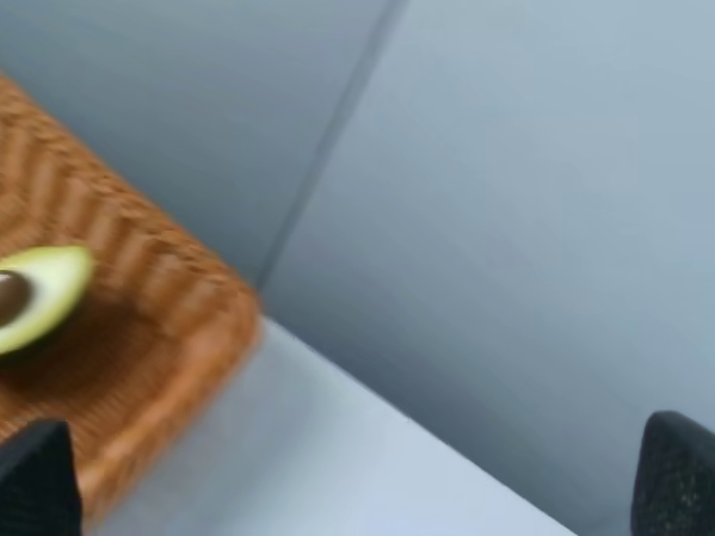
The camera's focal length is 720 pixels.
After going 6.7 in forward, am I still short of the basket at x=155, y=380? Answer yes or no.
Yes

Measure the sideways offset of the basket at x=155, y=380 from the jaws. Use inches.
Left: 4.2 in

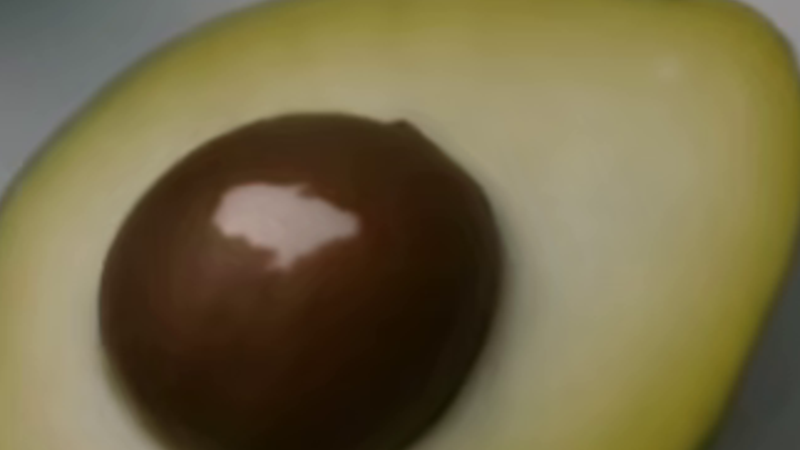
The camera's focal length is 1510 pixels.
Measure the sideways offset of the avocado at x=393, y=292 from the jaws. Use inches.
Right: 0.1 in

